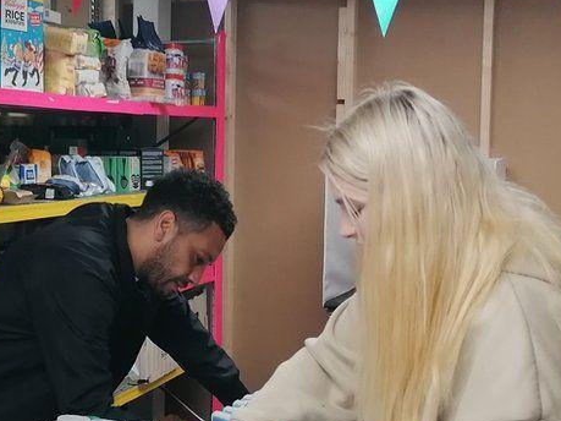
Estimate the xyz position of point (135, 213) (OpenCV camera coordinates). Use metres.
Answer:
(-0.41, 0.01, 2.55)

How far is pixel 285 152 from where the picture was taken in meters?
4.94

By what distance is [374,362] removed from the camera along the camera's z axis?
143cm

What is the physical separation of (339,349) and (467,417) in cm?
54

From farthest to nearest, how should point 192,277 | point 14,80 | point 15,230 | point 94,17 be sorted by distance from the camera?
point 94,17
point 15,230
point 14,80
point 192,277

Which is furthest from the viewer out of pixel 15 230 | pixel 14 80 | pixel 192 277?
pixel 15 230

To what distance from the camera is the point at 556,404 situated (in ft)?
3.96

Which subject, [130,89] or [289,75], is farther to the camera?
[289,75]

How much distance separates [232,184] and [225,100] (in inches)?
17.9

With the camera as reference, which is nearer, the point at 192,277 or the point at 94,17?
the point at 192,277

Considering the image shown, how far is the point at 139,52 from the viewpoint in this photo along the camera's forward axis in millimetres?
3968

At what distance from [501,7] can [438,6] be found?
0.98 feet

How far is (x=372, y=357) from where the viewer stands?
144 centimetres

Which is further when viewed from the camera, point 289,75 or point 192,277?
point 289,75

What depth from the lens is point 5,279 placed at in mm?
2272

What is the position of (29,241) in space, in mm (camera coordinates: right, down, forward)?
(-641, 80, 2314)

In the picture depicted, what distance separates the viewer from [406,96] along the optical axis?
146 centimetres

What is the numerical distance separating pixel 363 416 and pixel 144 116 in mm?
3542

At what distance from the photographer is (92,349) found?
2077 millimetres

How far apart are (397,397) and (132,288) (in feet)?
3.99

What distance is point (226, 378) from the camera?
2572 mm

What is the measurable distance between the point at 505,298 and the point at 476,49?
349 cm

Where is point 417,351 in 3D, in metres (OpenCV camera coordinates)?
(0.20, 0.20, 1.35)
